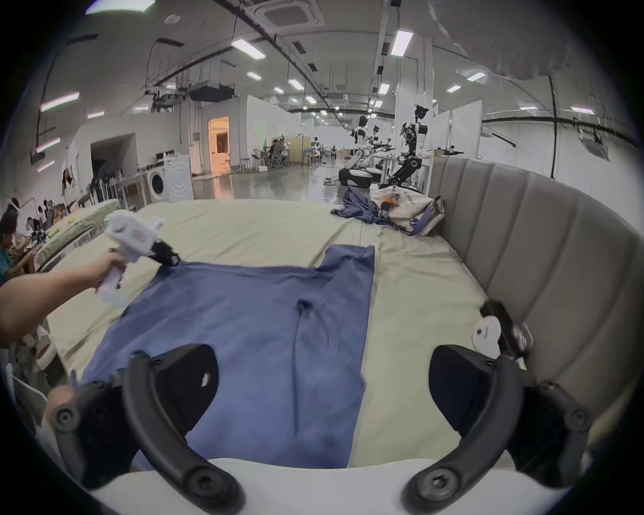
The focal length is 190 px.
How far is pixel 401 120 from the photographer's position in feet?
14.349

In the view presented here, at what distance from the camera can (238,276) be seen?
434 millimetres

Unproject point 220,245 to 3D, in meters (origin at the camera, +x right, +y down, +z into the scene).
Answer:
(-0.326, -0.038, 0.562)

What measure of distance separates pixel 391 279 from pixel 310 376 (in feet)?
1.012

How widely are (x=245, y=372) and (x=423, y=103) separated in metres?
6.545

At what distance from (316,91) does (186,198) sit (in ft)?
20.592

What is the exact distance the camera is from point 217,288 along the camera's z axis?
392mm

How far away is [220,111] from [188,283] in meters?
8.025

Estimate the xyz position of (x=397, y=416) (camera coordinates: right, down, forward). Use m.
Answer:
(0.104, 0.218, 0.188)

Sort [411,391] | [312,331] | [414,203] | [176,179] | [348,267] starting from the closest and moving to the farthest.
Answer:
[411,391]
[312,331]
[348,267]
[414,203]
[176,179]

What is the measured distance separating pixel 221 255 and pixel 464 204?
0.816 meters

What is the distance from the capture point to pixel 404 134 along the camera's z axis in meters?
2.043

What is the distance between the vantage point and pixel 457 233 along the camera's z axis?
0.584m

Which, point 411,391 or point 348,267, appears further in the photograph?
point 348,267

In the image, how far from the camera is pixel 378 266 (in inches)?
19.67

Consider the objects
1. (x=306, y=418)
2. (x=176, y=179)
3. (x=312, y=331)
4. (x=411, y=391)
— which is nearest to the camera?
(x=306, y=418)

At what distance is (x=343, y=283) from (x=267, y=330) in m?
0.197

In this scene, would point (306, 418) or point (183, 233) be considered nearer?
point (306, 418)

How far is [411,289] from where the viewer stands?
0.420m

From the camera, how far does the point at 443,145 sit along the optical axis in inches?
96.99

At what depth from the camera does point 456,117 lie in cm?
188.1

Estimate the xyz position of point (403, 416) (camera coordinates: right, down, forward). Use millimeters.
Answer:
(112, 219, 188)

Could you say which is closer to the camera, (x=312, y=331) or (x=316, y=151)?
(x=312, y=331)
